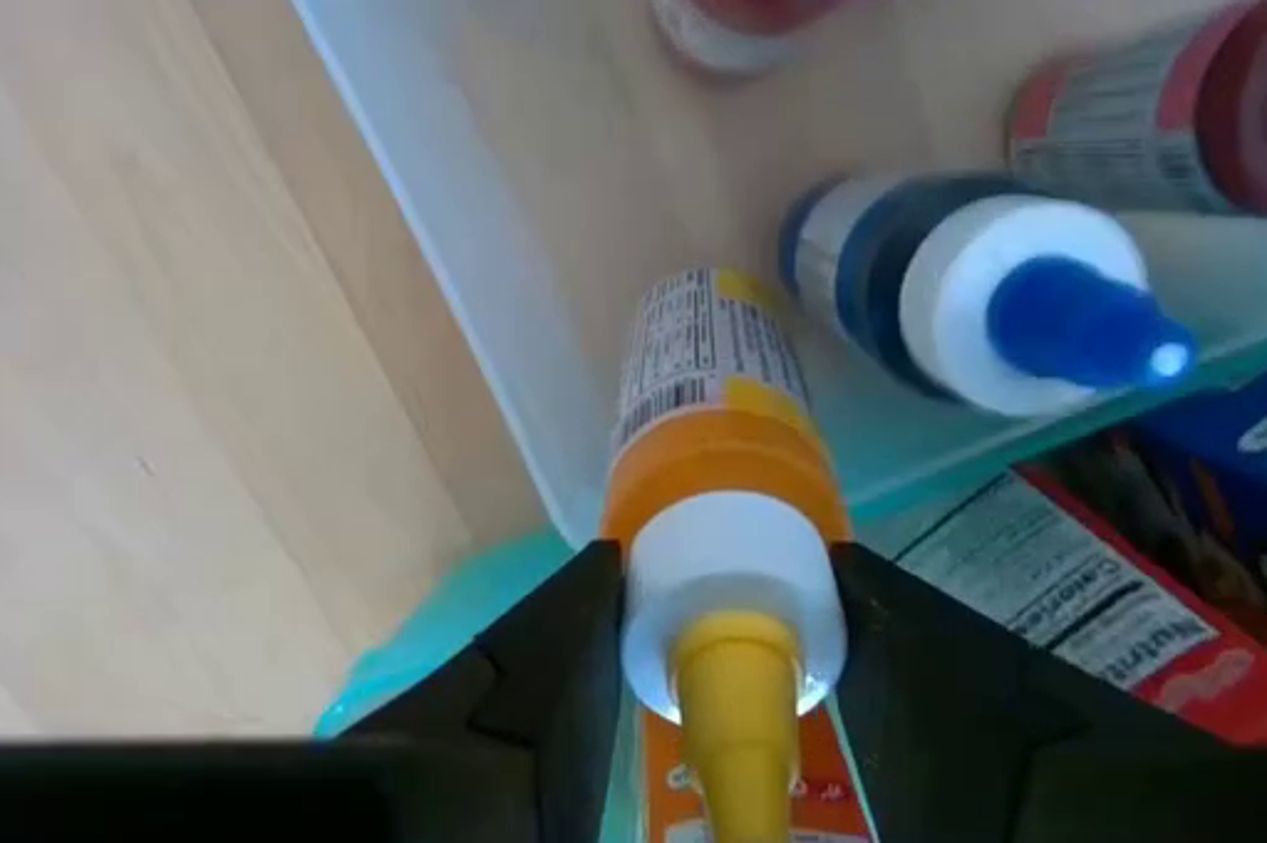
Question: What would you say the width of the blue cap at (1082, 331) is (inches)?
Answer: 0.5 inches

